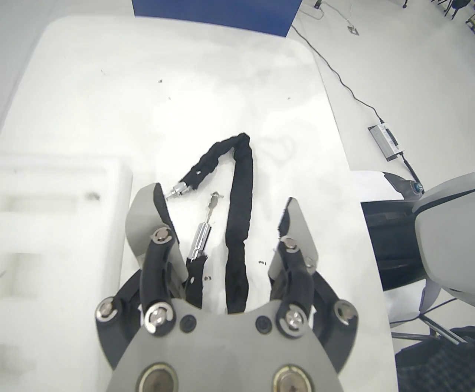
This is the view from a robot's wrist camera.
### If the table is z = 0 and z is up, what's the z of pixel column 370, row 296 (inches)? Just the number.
0.0

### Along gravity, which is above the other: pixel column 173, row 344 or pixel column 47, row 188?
pixel column 173, row 344

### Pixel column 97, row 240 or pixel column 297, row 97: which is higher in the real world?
pixel column 97, row 240

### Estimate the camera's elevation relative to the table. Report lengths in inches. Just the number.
10.2

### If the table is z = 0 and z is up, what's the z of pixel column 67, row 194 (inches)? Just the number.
1.2

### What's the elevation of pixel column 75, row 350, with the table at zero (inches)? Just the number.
1.4

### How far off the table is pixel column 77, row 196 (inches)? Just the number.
1.2

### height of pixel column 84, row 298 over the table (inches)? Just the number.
1.4

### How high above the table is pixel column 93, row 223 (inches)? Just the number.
1.3

